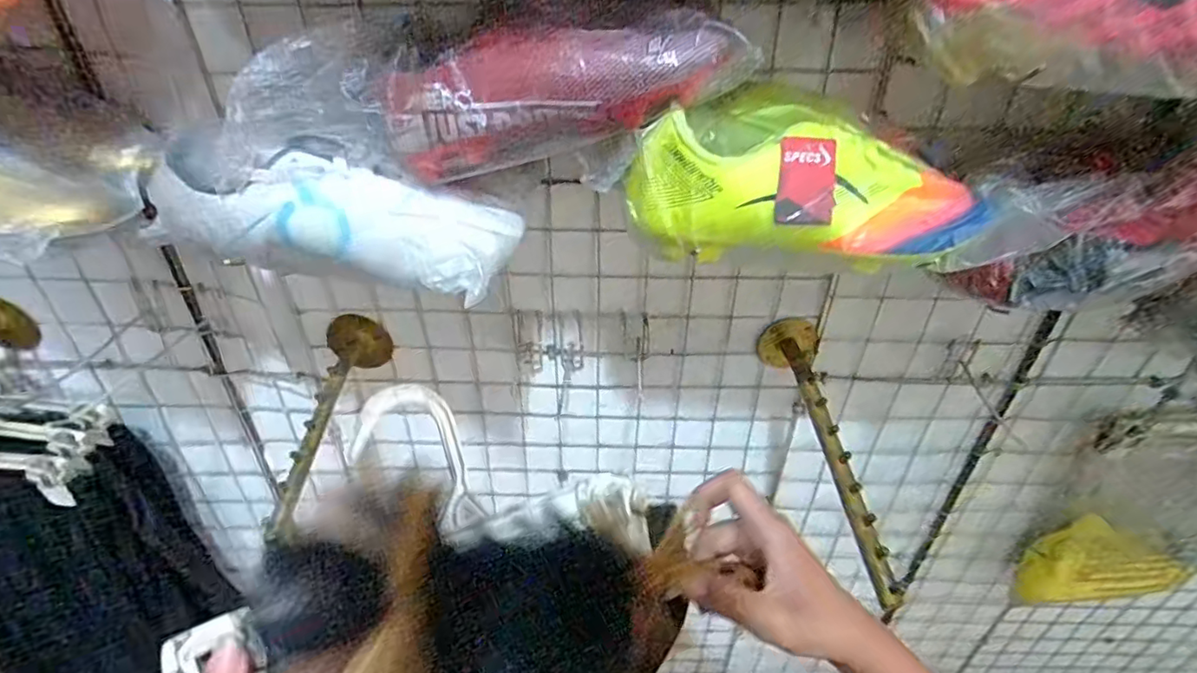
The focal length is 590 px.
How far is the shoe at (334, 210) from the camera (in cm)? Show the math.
Edge pixels: (147, 179), (509, 258)
Physical size parallel to the image plane: about 26.2 cm
Size in pixels = sqrt((509 - 147)^2 + (258 - 179)^2) = 371 px
Depth = focal length * physical size / size in pixels = 590 * 26.2 / 371 = 41.7 cm
